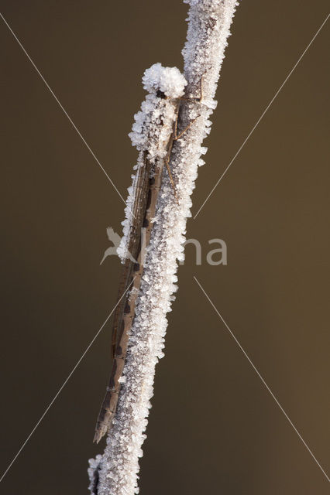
The estimated depth of the damselfly located at column 140, row 212 from the camera is 2.9 inches.
In this image, the depth of the spot at pixel column 174, row 185 is roughly 2.8 inches.
From the look of it, the spot at pixel column 156, row 99 is 2.7 inches from the camera.
From the lens, the spot at pixel column 134, row 356 is about 2.9 inches away.
The picture puts the spot at pixel column 133, row 405 at a depth of 2.9 inches.
In the real scene, the spot at pixel column 133, row 405 and the damselfly located at column 140, row 212 are separated by 0.7 inches, point to point.
